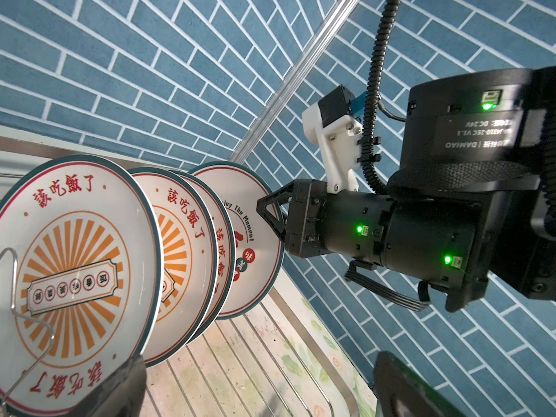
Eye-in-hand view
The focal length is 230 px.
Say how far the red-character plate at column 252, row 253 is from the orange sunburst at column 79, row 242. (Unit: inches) I get 7.3 inches.
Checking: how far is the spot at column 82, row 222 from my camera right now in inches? 7.1 inches, roughly.
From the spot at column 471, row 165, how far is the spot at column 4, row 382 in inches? Looks like 13.6 inches.
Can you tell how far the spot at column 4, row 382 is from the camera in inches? The camera is 5.8 inches from the spot at column 4, row 382.
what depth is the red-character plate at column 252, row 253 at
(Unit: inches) About 12.2 inches.
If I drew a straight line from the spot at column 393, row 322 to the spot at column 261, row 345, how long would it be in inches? ~15.2 inches
